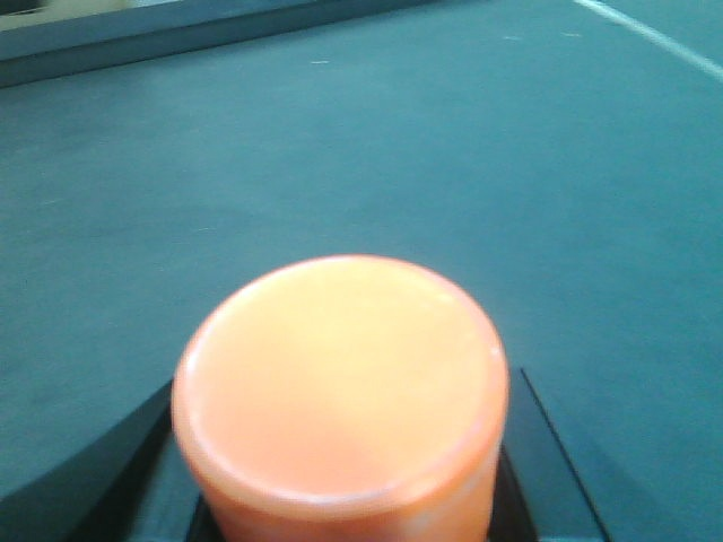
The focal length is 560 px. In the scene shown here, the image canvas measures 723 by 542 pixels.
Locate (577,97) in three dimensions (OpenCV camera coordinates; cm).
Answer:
(29.8, -19.8, 74.5)

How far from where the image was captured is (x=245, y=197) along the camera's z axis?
610 millimetres

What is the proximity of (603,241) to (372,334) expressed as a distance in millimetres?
526

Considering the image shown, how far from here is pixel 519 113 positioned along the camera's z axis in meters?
0.723

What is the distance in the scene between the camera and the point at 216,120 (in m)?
0.721

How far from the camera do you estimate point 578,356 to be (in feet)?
1.494

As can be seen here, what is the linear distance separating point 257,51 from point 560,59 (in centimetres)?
44.9

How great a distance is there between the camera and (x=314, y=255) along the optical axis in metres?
0.543

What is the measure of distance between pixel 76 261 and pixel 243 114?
0.959 feet

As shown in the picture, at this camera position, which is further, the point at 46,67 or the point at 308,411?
the point at 46,67

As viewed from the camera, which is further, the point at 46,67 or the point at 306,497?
the point at 46,67

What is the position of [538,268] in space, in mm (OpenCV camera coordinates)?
(175, 19, 527)

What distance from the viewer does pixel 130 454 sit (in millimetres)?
84

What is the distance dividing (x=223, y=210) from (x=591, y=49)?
608mm

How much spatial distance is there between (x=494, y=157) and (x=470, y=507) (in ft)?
2.026

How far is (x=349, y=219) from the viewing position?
1.907 ft

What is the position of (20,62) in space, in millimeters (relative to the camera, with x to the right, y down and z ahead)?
(-481, -269, 817)

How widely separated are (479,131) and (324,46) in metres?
0.306

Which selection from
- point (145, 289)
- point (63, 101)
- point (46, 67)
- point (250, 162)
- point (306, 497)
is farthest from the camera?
point (46, 67)

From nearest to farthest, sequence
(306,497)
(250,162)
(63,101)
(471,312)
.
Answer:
(306,497)
(471,312)
(250,162)
(63,101)

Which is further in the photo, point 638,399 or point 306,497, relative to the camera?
point 638,399

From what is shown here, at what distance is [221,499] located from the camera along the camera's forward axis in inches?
2.80

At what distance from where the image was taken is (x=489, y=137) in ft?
2.249
